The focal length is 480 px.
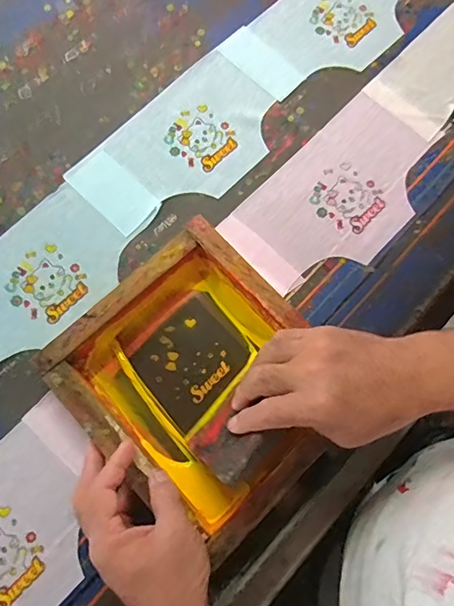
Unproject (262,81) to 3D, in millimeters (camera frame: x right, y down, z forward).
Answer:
(45, -283, 608)

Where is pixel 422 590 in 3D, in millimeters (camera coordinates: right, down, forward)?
(140, 206, 344)

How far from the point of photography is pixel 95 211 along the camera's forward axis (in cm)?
54.9

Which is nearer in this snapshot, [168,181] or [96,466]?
[96,466]

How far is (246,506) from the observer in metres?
0.435

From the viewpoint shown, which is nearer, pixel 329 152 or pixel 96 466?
pixel 96 466

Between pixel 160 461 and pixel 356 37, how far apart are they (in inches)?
23.01

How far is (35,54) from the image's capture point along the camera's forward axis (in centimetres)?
61.2

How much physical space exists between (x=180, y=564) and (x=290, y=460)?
0.437 ft

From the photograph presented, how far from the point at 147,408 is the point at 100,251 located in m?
0.183

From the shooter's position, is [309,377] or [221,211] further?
[221,211]

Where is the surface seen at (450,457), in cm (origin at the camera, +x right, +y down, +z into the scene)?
(20.2, 13.9, 43.3)

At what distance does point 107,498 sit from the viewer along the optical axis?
0.395 m

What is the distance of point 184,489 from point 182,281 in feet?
0.696

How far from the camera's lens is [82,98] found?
0.592m

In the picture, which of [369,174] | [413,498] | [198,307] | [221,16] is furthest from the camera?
[221,16]

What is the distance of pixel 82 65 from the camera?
0.608 meters

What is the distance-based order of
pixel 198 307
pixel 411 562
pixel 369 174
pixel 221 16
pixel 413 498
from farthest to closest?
pixel 221 16 → pixel 369 174 → pixel 198 307 → pixel 413 498 → pixel 411 562

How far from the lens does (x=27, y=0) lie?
637mm

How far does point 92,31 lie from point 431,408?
23.82 inches

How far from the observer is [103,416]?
1.463 ft

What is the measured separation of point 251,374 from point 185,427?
0.123 metres

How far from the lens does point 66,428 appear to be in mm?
489
